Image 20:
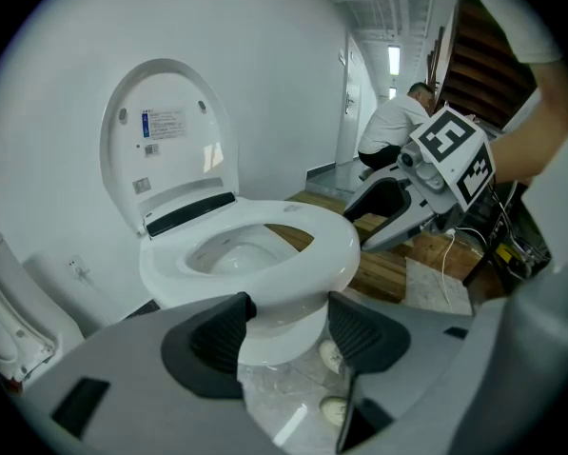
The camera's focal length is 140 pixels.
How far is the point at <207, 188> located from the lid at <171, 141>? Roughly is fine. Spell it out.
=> twenty centimetres
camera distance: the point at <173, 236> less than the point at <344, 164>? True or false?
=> true
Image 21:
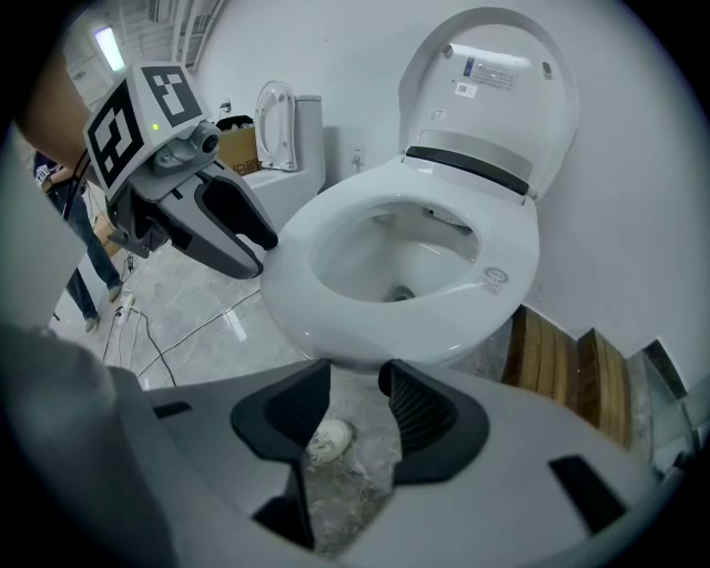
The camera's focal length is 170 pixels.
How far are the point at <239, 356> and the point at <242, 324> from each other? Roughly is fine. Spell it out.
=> thirteen centimetres
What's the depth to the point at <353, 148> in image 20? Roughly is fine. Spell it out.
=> two hundred twenty centimetres
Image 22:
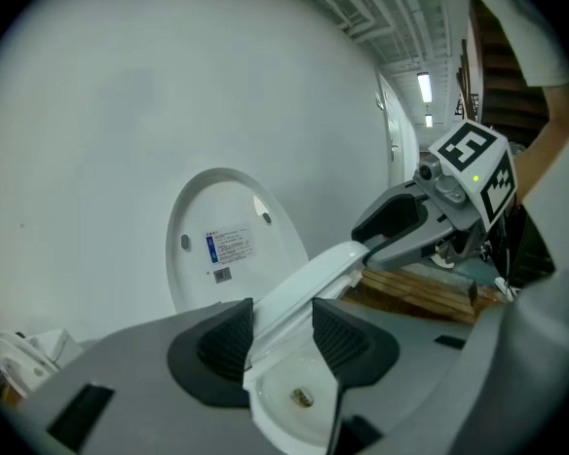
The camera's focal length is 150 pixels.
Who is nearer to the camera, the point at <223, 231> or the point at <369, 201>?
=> the point at <223, 231>
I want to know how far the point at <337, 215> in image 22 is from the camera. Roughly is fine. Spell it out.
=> ninety-two centimetres
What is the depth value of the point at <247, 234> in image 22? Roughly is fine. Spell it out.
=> forty-five centimetres
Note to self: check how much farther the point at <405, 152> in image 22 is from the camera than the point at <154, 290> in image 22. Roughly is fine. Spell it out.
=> one hundred seventy-six centimetres
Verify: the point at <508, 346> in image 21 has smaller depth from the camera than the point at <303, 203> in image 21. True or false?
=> true
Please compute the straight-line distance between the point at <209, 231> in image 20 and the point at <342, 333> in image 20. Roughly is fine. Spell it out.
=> forty centimetres
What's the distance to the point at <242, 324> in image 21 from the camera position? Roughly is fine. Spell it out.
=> fifty-seven centimetres
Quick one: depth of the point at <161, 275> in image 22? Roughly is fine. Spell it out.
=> thirty-eight centimetres
